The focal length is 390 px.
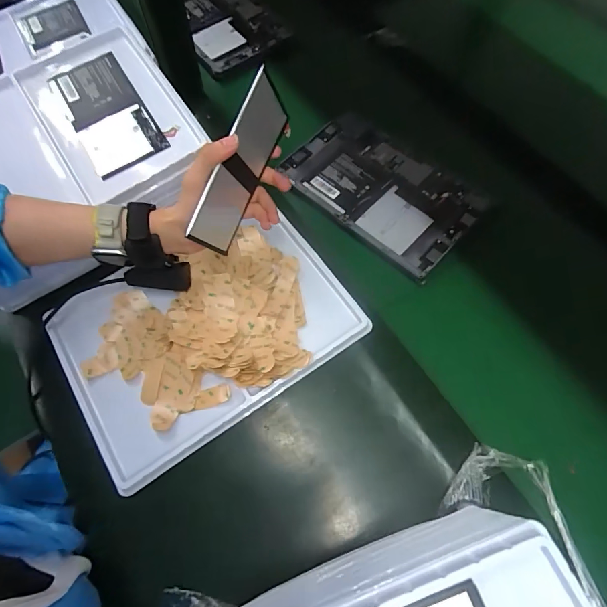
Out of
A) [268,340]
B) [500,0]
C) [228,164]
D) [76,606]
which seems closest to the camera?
[76,606]

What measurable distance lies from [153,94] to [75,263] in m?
0.23

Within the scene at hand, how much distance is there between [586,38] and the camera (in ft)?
2.45

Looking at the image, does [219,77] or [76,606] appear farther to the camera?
[219,77]

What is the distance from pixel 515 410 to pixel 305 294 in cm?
30.0

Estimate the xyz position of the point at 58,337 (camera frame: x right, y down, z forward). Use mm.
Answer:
(-295, 42, 453)

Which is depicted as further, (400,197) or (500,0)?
(500,0)

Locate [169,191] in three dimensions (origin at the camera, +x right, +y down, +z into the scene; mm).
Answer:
(-168, -139, 483)

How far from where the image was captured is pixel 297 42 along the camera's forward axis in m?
0.65

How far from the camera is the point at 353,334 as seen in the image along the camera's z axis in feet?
1.46

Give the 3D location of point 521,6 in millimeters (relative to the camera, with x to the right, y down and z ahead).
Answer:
(410, -561, 779)

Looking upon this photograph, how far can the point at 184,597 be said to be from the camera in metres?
0.36

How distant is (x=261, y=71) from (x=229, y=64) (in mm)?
346

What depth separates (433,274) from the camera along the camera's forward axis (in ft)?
1.62

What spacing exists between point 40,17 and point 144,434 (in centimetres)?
71.3

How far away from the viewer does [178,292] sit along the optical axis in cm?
46.2

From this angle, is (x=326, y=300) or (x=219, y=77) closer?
(x=326, y=300)

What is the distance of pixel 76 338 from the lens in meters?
0.45

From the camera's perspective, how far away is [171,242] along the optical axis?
1.339ft

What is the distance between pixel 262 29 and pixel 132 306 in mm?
530

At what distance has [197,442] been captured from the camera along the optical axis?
40.4 centimetres

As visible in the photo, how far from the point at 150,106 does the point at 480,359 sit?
0.53 metres

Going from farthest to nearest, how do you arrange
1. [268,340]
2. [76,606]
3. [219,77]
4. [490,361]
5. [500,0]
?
[500,0], [219,77], [490,361], [268,340], [76,606]
